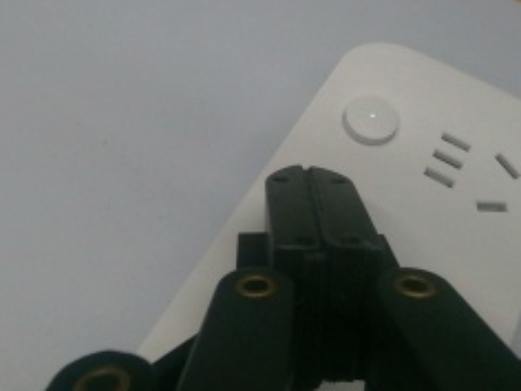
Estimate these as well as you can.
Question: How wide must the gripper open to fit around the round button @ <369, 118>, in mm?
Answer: 15

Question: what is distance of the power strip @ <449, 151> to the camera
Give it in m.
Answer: 0.126

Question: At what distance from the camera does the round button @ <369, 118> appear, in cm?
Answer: 12.7

